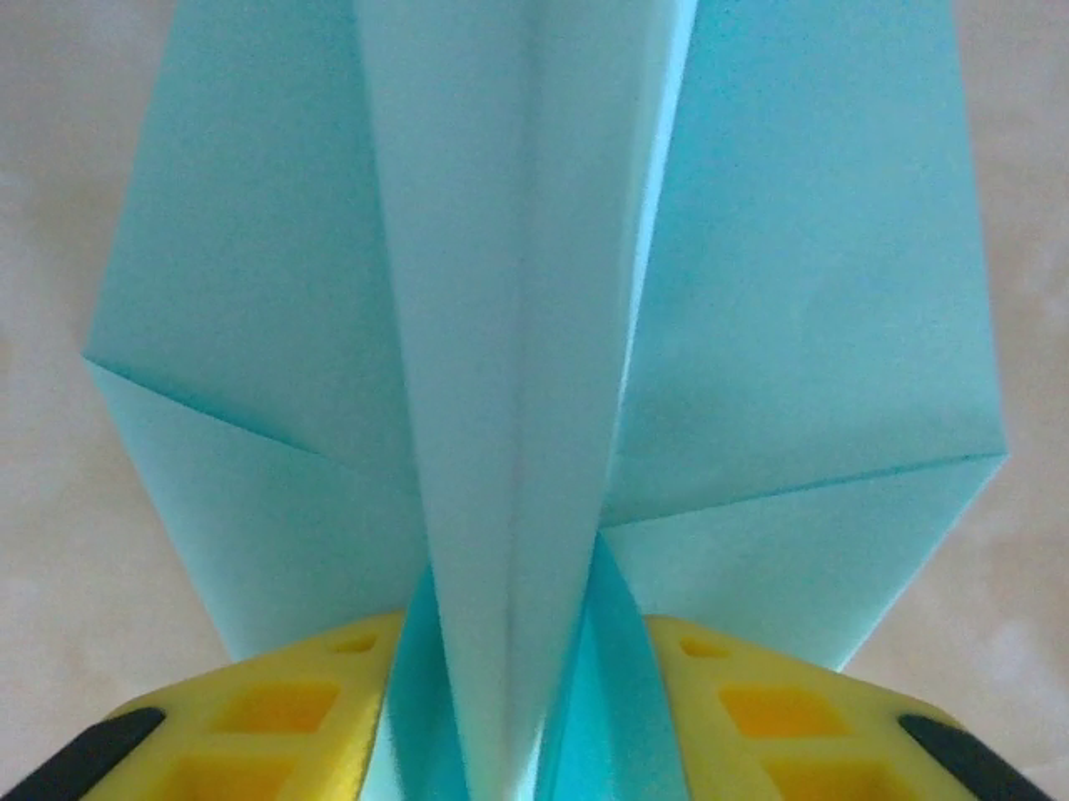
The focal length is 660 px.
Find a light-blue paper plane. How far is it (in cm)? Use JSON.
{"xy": [485, 284], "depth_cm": 7.9}
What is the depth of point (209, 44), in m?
0.079
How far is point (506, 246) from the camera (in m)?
0.078
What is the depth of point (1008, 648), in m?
0.098
